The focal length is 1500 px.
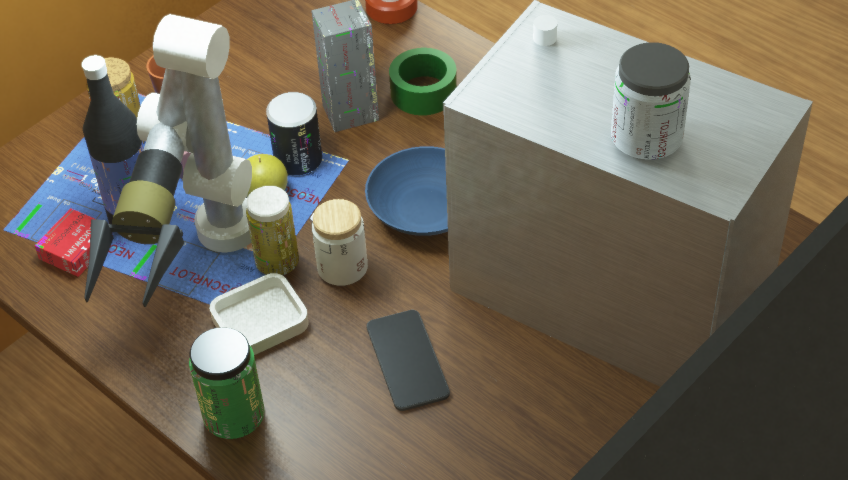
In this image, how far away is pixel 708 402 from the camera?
1478 mm

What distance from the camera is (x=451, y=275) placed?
6.813ft

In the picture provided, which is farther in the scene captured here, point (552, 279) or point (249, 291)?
point (249, 291)

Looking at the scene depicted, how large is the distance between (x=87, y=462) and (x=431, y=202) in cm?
90.5

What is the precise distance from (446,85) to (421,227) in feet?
0.861

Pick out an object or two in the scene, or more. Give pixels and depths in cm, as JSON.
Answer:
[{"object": "jar", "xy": [339, 242], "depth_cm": 204.4}, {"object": "phone", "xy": [407, 360], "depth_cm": 201.3}]

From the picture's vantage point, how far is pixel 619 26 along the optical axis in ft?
11.278

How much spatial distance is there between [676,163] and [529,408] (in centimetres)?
40.5

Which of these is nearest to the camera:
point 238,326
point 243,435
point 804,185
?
point 243,435

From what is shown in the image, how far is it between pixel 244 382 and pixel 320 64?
605mm

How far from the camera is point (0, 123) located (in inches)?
101.19

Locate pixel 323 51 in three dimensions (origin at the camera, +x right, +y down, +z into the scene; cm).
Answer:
(-14.9, -27.9, 221.7)

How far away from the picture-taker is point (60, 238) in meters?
2.152

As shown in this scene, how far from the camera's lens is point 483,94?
184.9 centimetres

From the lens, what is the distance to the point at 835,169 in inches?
122.48

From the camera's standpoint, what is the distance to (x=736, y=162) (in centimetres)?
175.6

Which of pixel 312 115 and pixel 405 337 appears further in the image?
pixel 312 115

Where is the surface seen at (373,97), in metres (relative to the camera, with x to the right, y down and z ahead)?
(-0.078, -0.219, 2.298)
